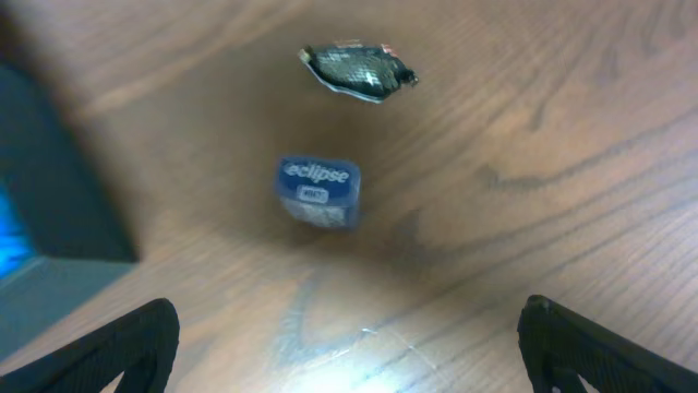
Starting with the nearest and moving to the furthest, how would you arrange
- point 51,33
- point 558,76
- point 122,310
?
point 122,310 < point 558,76 < point 51,33

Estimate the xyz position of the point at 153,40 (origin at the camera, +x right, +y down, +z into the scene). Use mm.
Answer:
(-153, -122, 278)

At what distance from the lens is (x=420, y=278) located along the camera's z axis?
0.746 ft

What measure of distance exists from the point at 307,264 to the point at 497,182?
0.140 meters

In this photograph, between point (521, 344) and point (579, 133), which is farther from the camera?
point (579, 133)

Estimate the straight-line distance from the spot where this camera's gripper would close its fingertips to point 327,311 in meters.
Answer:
0.136

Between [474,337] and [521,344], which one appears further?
[474,337]

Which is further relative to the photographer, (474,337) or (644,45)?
(644,45)

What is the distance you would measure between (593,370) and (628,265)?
8.14 inches

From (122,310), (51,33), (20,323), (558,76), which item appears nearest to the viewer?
(20,323)

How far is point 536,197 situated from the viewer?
9.37 inches

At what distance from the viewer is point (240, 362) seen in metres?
0.218

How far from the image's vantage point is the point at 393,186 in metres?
0.243

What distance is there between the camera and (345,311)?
0.224 m

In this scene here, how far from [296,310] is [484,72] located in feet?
0.708

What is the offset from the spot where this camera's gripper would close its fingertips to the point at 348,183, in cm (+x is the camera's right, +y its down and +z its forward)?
(0.1, -4.0, 7.1)

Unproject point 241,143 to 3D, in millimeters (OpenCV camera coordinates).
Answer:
(-75, -37, 254)

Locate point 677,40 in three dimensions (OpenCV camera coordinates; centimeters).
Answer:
(24.8, -11.5, 26.3)

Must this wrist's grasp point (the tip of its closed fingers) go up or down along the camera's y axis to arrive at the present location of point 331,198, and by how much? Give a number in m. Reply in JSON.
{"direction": "up", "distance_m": 0.033}

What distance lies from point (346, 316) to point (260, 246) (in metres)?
0.072

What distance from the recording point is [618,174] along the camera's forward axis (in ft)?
0.786

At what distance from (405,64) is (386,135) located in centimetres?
5.9

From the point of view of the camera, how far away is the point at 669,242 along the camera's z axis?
227mm

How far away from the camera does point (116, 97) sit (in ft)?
0.875

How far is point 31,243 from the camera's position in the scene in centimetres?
16.1

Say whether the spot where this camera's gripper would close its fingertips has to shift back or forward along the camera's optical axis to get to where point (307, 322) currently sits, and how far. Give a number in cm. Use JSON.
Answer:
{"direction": "forward", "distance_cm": 12.8}

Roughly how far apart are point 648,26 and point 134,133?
0.394m
